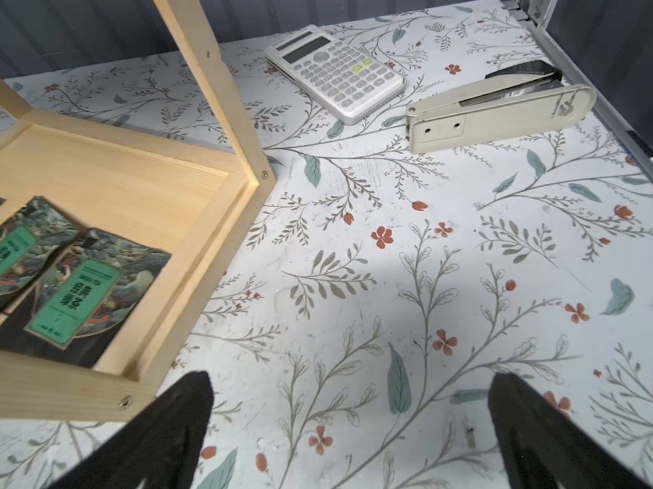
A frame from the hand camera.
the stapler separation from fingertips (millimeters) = 259
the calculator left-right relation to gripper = left
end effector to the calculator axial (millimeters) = 294
